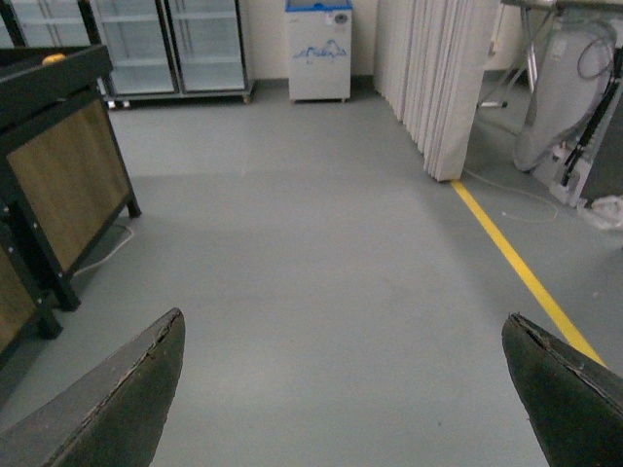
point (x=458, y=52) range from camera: 175.1 centimetres
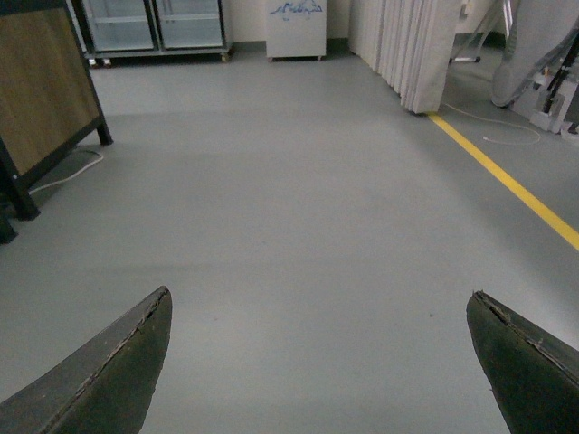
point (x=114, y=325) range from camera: 8.0 centimetres
